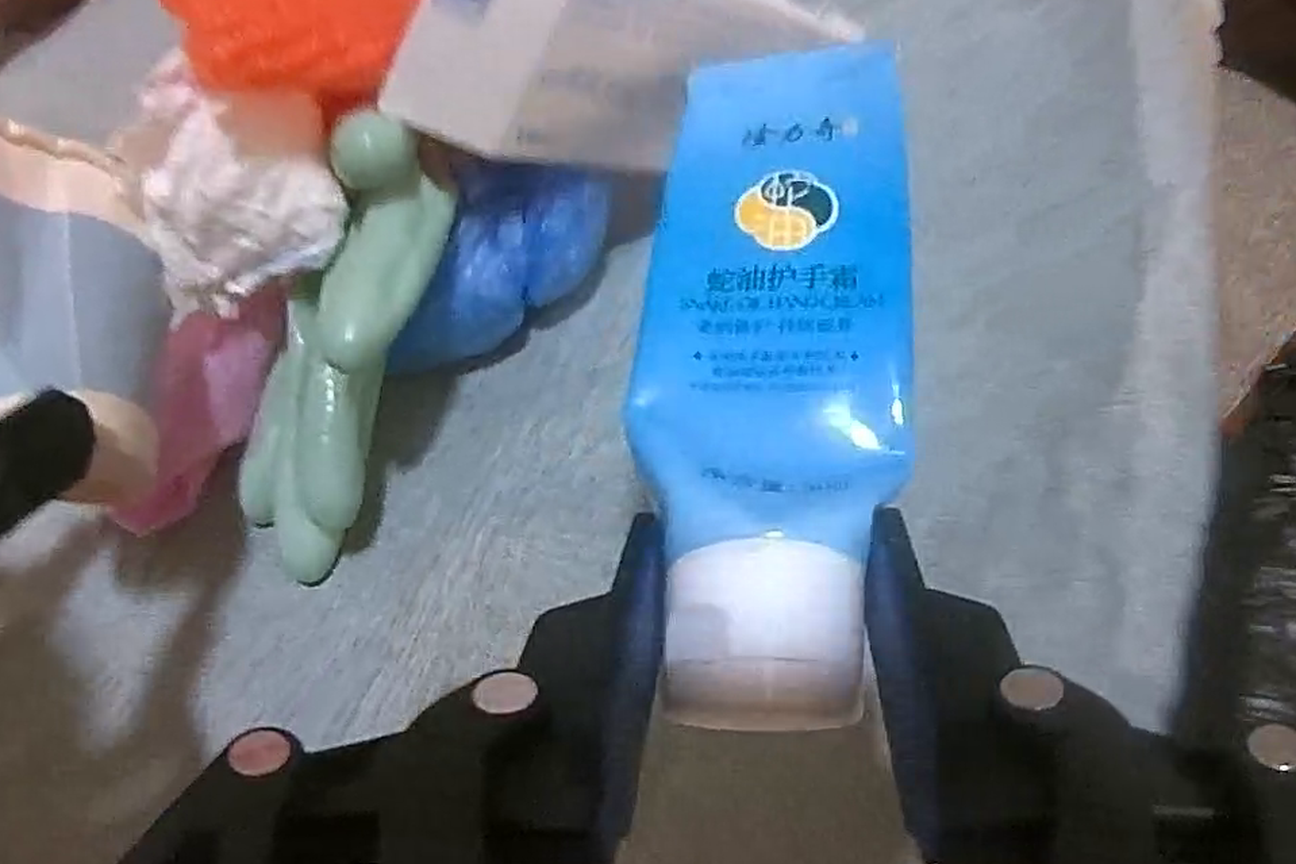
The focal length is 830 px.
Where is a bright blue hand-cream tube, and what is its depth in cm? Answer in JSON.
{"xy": [775, 349], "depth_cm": 13.1}
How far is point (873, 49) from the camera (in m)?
0.168
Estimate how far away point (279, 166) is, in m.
0.162
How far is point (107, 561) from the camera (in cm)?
18.1
